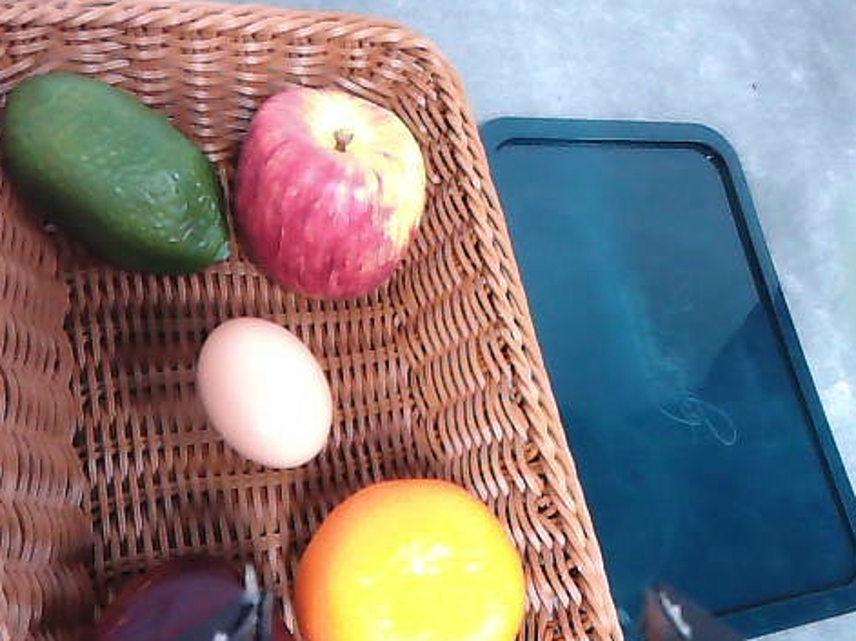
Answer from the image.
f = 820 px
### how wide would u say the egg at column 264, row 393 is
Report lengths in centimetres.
5.8 centimetres

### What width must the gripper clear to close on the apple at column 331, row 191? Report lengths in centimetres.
6.8 centimetres

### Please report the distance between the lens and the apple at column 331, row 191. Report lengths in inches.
11.3 inches

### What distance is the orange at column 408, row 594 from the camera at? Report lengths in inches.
10.3 inches

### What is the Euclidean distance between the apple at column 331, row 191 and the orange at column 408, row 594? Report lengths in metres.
0.140 metres

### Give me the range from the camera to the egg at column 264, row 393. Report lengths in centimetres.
28.5 centimetres

